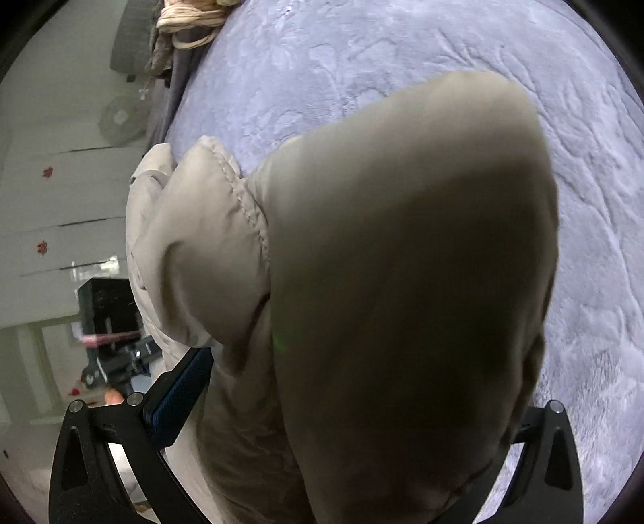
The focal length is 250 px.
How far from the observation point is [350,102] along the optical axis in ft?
0.399

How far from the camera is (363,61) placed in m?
0.108

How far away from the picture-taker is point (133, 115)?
4.515 feet

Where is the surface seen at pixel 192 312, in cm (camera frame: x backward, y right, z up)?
(-11.6, -6.6, -2.1)

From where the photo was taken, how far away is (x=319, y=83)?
0.442ft

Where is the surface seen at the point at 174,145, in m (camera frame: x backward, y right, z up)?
(-0.501, -0.374, 0.329)

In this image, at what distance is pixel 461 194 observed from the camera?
71mm

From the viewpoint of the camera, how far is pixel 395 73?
3.85 inches

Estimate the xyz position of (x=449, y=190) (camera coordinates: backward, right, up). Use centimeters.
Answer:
(-7.4, 4.5, 2.8)

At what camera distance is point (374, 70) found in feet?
0.345

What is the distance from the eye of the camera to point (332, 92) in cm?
12.9

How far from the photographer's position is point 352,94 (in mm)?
119
